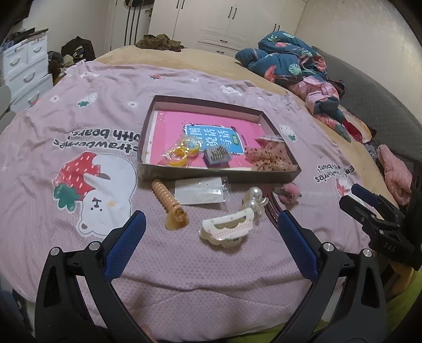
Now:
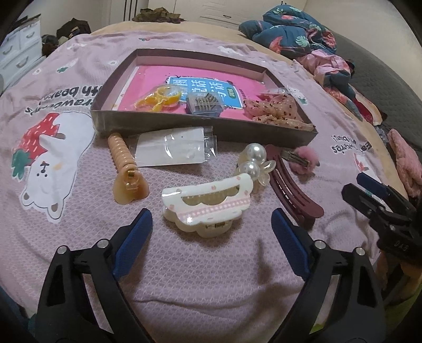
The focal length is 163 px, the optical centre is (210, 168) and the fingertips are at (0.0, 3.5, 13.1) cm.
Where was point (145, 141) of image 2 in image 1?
[180, 186]
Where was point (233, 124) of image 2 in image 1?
[240, 173]
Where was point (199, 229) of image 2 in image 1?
[223, 243]
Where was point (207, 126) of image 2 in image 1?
[223, 176]
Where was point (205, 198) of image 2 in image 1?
[227, 224]
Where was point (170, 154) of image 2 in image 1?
[201, 197]
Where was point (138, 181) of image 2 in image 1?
[184, 215]
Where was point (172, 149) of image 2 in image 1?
[202, 193]
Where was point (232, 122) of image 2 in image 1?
[239, 171]
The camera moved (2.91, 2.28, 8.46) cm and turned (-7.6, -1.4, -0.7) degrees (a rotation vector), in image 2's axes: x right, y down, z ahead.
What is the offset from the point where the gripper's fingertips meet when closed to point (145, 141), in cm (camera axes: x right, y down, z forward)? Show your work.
Match in image 1: (180, 186)
Lens distortion: too large to triangulate
Depth ≈ 15.6 cm
Right of the camera ≈ -6.7 cm
Down from the camera ≈ -2.7 cm
Offset = (right, down, depth) - fingertips = (-6.7, -2.7, 15.6) - (0.0, 3.5, 13.1) = (-6.7, -6.2, 2.5) cm
Between the fingers? no
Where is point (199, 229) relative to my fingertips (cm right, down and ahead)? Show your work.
Match in image 1: (223, 243)
Lens distortion: small
With the camera's turn undone = (223, 243) rotated by (7.6, 1.4, 0.7) degrees = (226, 218)
Disparity in x = 226 - 199 = 27 px
Pixels from centre = 226 - 210 = 16 px
Depth = (focal length × move right - pixels from centre × move ahead) / disparity = (163 × 2.91 - 16 × 8.46) / 27 = (474.33 - 135.36) / 27 = 338.97 / 27 = 12.6 cm
Right of the camera ≈ -0.9 cm
Down from the camera ≈ 5.0 cm
Offset = (right, down, depth) - fingertips = (-0.9, 5.0, 12.6) - (0.0, 3.5, 13.1) = (-0.9, 1.5, -0.5) cm
Between the fingers? maybe
